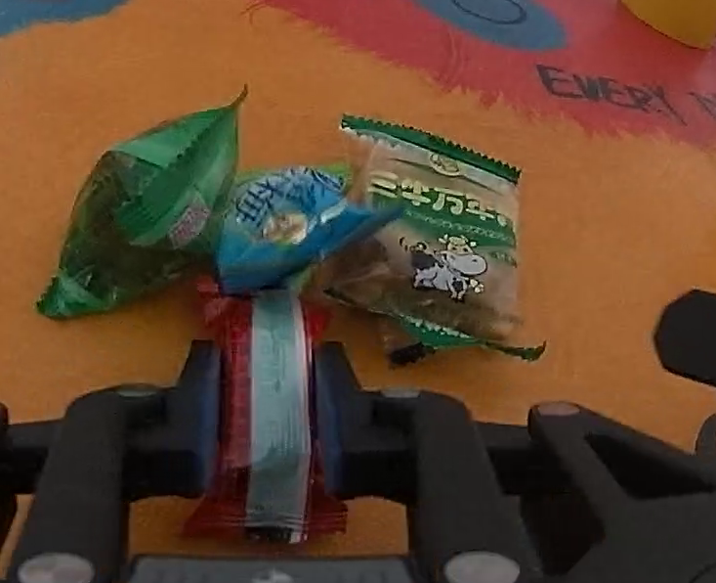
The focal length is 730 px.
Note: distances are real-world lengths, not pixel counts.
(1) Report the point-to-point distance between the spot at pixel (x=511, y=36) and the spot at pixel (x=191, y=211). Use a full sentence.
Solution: distance from the spot at pixel (x=511, y=36) to the spot at pixel (x=191, y=211) is roughly 26.1 cm
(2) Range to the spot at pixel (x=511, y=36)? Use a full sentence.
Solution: The spot at pixel (x=511, y=36) has a depth from the camera of 36.2 cm.
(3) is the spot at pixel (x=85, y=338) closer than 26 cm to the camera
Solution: yes
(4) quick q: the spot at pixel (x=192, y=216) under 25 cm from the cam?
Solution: yes
